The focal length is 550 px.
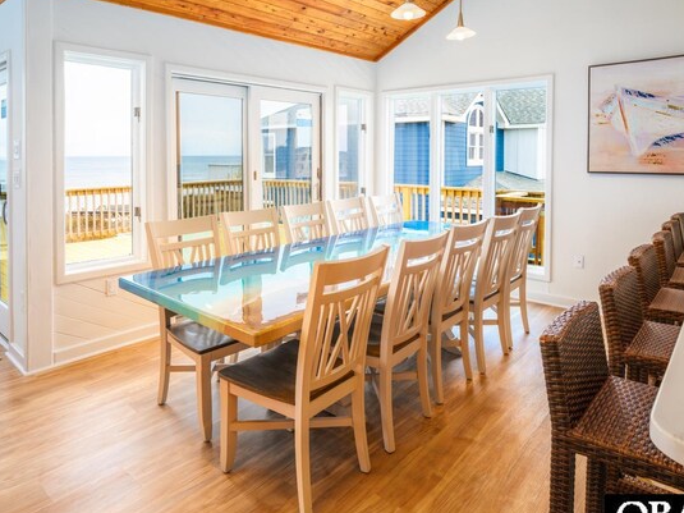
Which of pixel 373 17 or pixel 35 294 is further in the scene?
pixel 373 17

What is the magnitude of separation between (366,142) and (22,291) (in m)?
4.04

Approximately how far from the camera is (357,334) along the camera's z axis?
7.61 feet

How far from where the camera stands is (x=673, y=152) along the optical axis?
14.6ft

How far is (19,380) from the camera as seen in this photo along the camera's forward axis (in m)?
3.40

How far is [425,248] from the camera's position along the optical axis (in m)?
2.54

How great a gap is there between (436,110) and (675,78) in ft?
7.44

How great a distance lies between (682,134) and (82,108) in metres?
4.50

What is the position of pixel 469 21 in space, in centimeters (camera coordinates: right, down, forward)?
(126, -233, 550)

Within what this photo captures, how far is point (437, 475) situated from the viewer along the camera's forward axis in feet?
7.93

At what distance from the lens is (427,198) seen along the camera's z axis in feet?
20.8

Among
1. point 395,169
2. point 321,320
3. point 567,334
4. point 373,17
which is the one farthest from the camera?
point 395,169

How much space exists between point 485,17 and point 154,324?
13.7ft

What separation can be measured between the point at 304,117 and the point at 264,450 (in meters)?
3.84

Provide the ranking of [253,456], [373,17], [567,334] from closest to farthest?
[567,334] → [253,456] → [373,17]

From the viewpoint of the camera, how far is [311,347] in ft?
6.76

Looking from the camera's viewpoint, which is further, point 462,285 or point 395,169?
point 395,169

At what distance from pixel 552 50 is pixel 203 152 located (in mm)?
3242

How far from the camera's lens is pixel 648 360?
1893 millimetres

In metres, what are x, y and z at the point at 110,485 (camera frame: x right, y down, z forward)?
(-0.98, 0.97, 2.30)

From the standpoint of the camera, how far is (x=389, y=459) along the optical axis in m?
2.54

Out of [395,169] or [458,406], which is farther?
[395,169]

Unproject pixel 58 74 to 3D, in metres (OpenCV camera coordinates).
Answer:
(-1.84, -1.18, 3.52)
